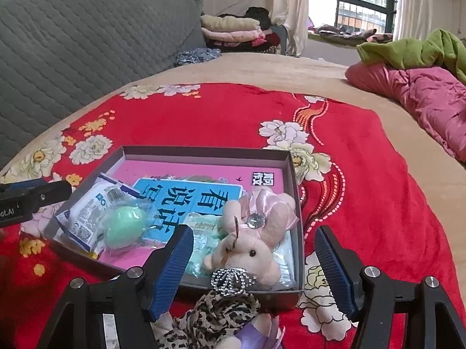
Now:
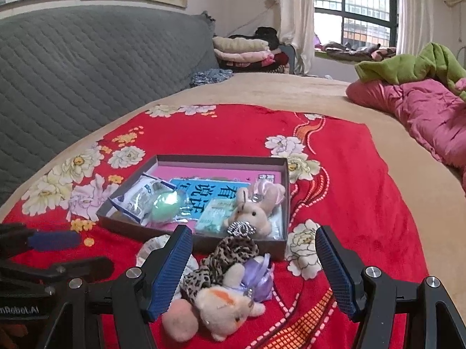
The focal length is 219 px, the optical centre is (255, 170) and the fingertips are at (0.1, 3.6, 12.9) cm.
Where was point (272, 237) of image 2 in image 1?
[280, 284]
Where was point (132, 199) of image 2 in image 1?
[79, 217]
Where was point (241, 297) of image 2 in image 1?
out of view
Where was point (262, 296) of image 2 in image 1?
out of view
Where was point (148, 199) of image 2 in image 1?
[102, 214]
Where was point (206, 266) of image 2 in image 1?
[183, 331]
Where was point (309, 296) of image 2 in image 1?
out of view
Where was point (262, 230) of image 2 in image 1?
[266, 278]
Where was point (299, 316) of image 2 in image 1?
out of view
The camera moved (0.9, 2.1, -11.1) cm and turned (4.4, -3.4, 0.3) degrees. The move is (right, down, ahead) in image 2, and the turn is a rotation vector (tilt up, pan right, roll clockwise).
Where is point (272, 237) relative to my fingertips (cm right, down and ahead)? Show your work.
In image 1: (280, 284)
Lens distortion: too large to triangulate
Depth ~ 26.3 cm
Right of the camera ~ 2.1 cm
Down from the camera ~ 8.3 cm
From the fingertips = (right, down, depth) - fingertips = (2.1, 8.3, 26.3) - (0.1, 3.6, 12.9) = (2.0, 4.7, 13.4) cm
Between the fingers? no
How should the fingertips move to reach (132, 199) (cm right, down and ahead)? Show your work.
In image 1: (79, 217)
Lens distortion: too large to triangulate
Depth ~ 29.0 cm
Right of the camera ~ -18.5 cm
Down from the camera ~ 4.3 cm
From the fingertips = (right, down, depth) - fingertips = (-18.5, 4.3, 29.0) - (0.1, 3.6, 12.9) = (-18.6, 0.7, 16.1) cm
Between the fingers? no
